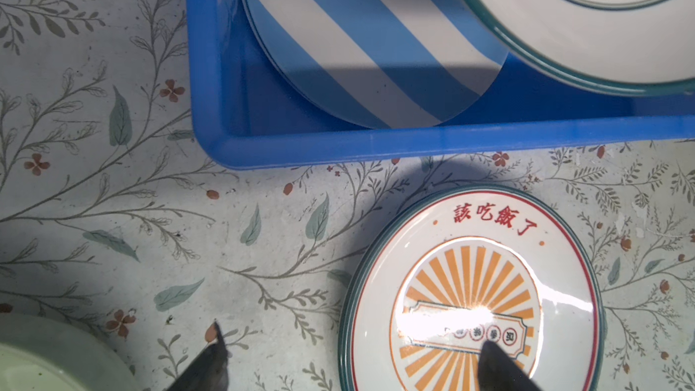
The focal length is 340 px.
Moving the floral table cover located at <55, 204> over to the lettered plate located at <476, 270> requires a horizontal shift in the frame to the right.
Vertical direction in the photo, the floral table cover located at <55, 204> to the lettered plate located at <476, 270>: down.
